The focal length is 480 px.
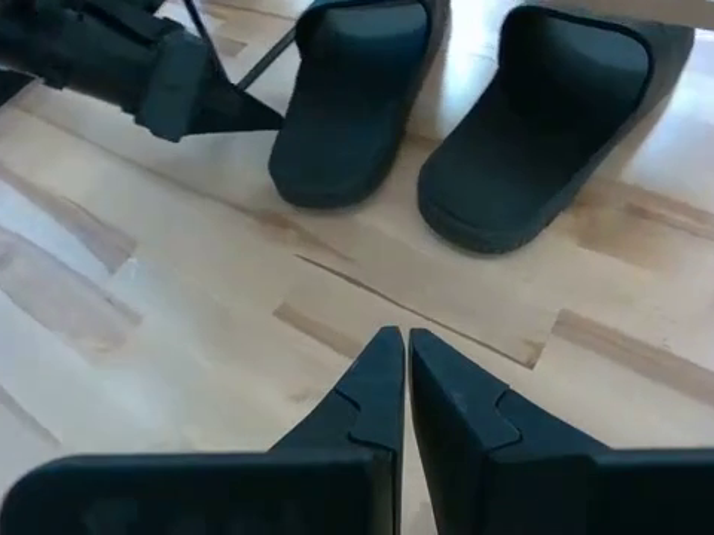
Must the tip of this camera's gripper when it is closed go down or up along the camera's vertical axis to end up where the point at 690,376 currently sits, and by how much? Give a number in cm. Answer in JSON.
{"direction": "down", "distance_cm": 3.8}

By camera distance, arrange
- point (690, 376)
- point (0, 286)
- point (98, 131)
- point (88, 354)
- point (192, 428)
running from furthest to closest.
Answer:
point (98, 131)
point (0, 286)
point (88, 354)
point (192, 428)
point (690, 376)

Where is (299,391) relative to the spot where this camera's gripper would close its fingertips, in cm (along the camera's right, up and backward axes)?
(-4.7, -5.4, -17.3)

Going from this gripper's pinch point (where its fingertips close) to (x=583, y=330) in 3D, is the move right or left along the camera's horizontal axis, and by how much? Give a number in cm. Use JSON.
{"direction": "right", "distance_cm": 11.4}

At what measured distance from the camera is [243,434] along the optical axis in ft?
0.903

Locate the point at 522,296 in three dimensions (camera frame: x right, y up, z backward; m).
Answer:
(0.099, -0.017, -0.286)

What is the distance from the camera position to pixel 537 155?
30.3 centimetres

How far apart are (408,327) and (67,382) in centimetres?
22.4

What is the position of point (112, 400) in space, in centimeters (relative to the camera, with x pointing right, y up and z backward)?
(-15.2, -8.3, -30.3)

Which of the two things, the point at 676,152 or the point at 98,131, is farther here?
the point at 98,131

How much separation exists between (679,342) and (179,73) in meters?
0.315

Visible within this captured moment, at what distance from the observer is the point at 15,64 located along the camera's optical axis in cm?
26.5

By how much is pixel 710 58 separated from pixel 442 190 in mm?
246

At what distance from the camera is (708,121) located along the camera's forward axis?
32.5cm

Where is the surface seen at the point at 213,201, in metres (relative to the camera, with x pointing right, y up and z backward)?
(-0.110, 0.051, -0.376)

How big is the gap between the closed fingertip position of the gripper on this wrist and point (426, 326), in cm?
18.2

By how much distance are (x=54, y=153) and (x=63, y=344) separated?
0.677ft

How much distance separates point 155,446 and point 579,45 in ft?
1.247

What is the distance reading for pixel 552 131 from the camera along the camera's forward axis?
311 mm

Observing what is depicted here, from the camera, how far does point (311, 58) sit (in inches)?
15.74

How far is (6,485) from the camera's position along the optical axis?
0.944 ft

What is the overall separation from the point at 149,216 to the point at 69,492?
1.240 feet

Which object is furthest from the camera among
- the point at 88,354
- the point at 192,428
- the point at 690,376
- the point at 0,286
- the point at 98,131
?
the point at 98,131

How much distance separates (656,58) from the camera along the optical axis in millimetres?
275

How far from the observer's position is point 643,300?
270mm
